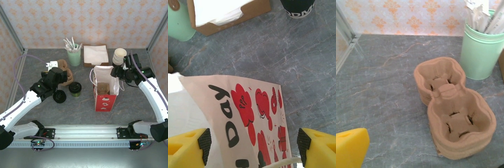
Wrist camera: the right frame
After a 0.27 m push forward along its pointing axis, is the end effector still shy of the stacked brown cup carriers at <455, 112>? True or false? False.
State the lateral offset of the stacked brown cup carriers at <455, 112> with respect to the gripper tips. Right 3.9 cm.
